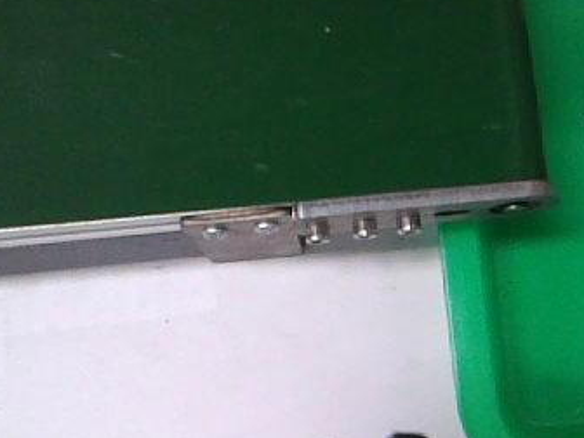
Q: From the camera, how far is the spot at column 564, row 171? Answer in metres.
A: Measured from the camera, the spot at column 564, row 171 is 0.308 metres away.
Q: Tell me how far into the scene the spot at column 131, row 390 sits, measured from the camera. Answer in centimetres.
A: Measured from the camera, the spot at column 131, row 390 is 30.3 centimetres away.
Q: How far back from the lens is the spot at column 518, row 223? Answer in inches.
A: Measured from the camera, the spot at column 518, row 223 is 12.1 inches away.
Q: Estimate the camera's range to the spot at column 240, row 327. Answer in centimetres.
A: Seen from the camera, the spot at column 240, row 327 lies at a depth of 30.6 centimetres.
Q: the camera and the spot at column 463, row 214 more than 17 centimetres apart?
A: yes
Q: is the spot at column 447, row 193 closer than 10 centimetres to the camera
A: no
